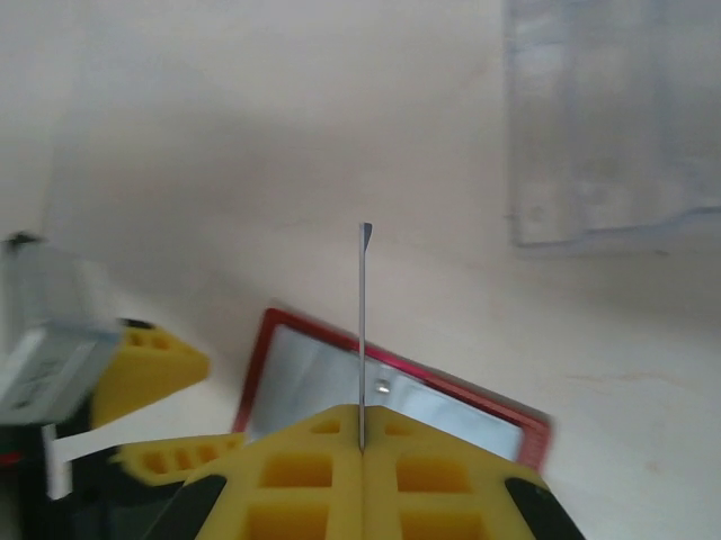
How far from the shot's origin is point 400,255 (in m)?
0.227

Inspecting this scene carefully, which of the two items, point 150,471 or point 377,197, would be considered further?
point 377,197

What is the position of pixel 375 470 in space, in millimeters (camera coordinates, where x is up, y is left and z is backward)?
(-30, -3, -65)

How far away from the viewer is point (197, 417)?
0.281 metres

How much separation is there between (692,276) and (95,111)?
0.422 m

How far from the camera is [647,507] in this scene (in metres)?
0.169

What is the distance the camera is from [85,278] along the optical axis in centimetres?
14.2

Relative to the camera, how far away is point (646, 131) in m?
0.181

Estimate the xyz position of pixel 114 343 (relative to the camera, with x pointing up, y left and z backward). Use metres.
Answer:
(-0.023, 0.078, -0.140)

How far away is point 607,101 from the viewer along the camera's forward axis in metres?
0.188

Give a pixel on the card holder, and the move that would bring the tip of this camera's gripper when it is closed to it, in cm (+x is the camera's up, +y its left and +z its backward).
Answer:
[337,388], offset (-3.0, 1.3, -14.2)

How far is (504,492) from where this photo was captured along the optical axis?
0.060 metres

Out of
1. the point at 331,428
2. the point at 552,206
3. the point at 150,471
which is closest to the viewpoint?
the point at 331,428

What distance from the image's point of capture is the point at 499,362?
19.9 cm

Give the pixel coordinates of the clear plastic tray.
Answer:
(608, 158)

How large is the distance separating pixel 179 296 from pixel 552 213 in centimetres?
23.5

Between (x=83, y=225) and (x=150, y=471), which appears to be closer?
(x=150, y=471)

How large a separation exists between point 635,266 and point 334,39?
201 millimetres
